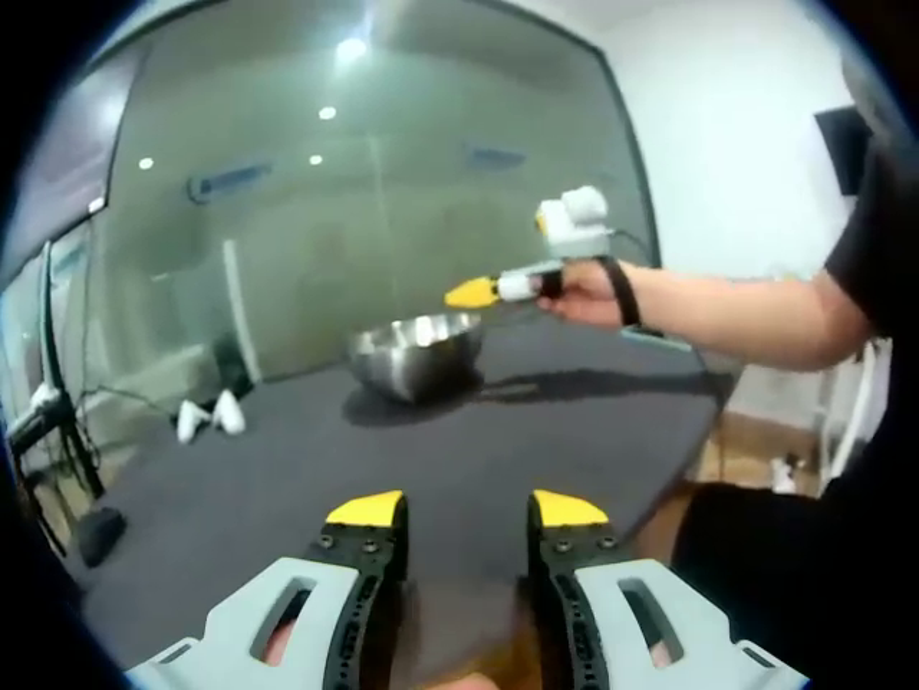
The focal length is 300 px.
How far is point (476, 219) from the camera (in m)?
0.87
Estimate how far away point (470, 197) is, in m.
0.84
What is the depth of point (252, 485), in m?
0.23
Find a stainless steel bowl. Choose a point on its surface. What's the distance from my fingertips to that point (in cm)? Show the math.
Where the fingertips would meet: at (462, 466), depth: about 12.4 cm
Stainless steel bowl: at (420, 358), depth: about 32.4 cm
Ahead = object depth - fingertip depth = 32.4 - 12.4 = 20.0 cm
Right of the fingertips: about -4.9 cm
Down from the fingertips: about -4.0 cm
Straight-line distance = sqrt(ahead^2 + right^2 + down^2) = sqrt(20.0^2 + (-4.9)^2 + (-4.0)^2) = 21.0 cm
